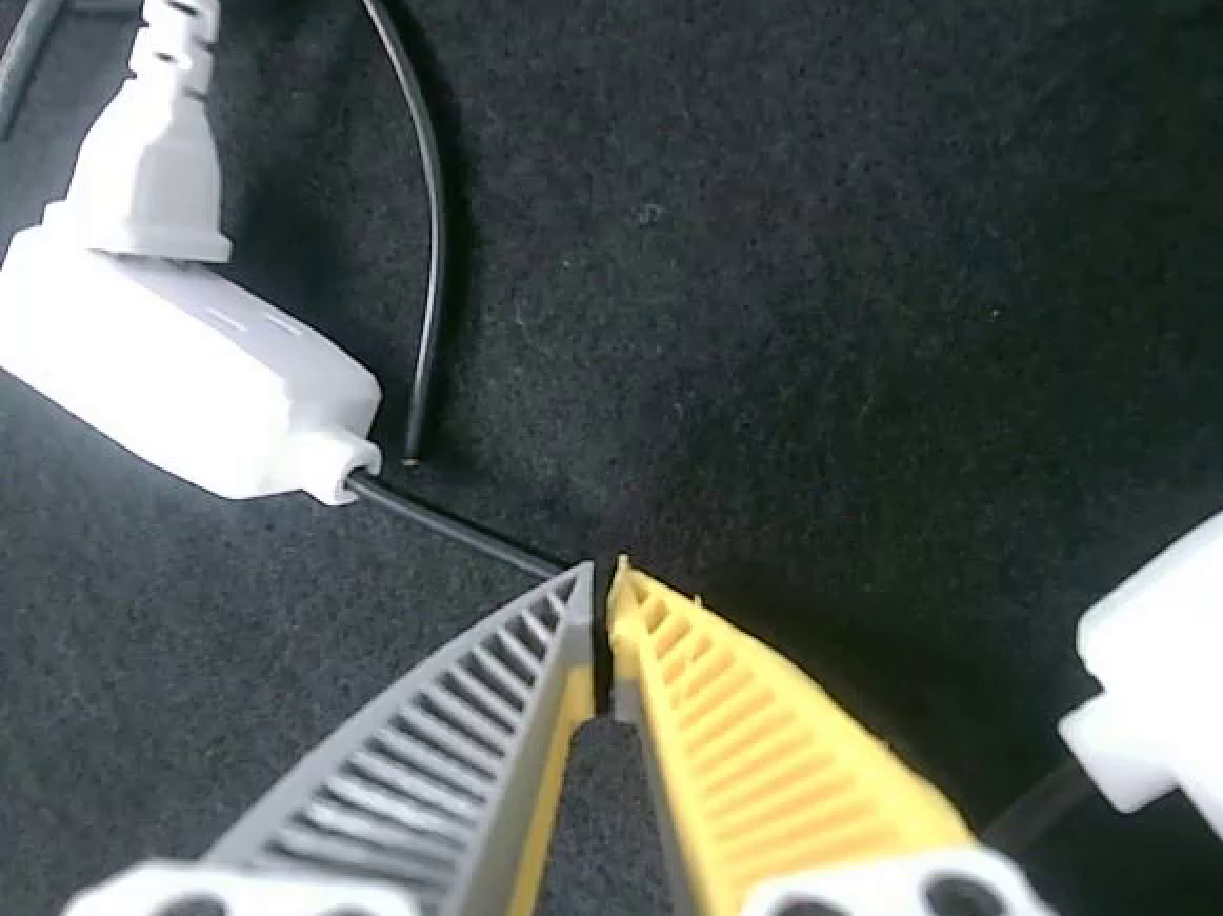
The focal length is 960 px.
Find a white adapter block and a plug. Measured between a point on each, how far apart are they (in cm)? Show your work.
White adapter block: pixel (213, 384), depth ≈ 12.9 cm
Plug: pixel (142, 194), depth ≈ 13.5 cm
Offset across the image ≈ 3.0 cm
Depth offset = 13.5 - 12.9 = 0.6 cm
Straight-line distance = √(offset across the image² + depth offset²) = √(3.0² + 0.6²) = 3.1 cm
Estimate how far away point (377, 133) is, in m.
0.150
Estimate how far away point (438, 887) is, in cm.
7.6
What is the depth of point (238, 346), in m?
0.130
